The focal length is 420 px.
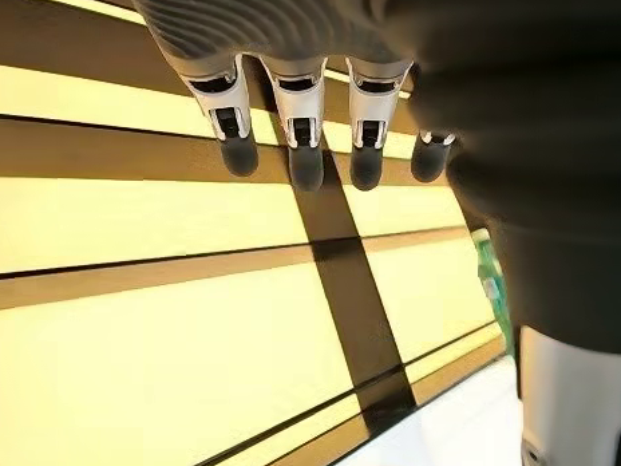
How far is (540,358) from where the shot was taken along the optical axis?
0.265 feet

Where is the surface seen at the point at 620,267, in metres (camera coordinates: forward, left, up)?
(0.062, -0.047, -0.005)

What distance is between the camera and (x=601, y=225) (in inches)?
2.35

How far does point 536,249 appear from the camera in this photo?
0.229ft

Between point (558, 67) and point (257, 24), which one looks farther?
point (257, 24)

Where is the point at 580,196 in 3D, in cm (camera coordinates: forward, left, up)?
(6.0, -3.9, 0.5)

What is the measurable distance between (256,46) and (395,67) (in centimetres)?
5.8

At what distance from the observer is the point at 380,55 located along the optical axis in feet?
0.354

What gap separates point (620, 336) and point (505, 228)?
0.026 m

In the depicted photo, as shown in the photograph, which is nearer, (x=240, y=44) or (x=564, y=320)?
(x=564, y=320)

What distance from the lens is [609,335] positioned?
68 mm

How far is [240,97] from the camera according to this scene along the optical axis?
147 millimetres

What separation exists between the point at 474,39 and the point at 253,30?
51 millimetres

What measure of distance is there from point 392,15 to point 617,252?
49mm

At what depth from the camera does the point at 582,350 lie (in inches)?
2.86

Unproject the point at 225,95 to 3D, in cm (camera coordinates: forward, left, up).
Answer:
(14.0, 2.7, 4.4)

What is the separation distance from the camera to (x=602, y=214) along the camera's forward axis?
2.33 inches

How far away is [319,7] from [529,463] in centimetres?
12.3

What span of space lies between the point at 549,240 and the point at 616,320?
17mm

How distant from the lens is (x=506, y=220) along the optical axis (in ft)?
0.231
